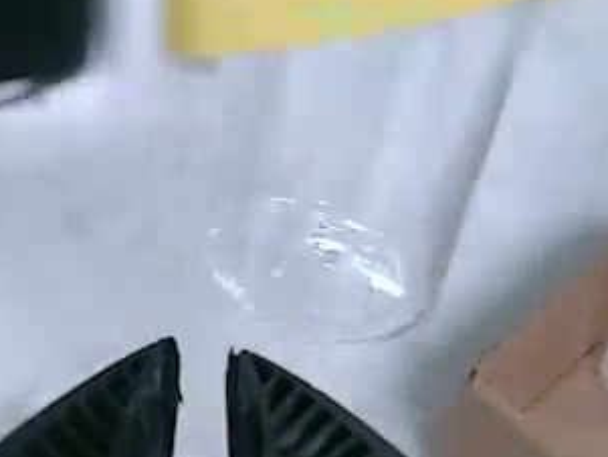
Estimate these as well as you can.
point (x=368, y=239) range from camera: 14.3 inches
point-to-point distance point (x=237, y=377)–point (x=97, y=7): 2.3 inches
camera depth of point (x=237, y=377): 5.1 inches
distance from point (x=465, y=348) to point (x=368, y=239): 2.4 inches
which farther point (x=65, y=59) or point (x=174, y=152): Point (x=174, y=152)
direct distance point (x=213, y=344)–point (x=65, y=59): 9.4 inches
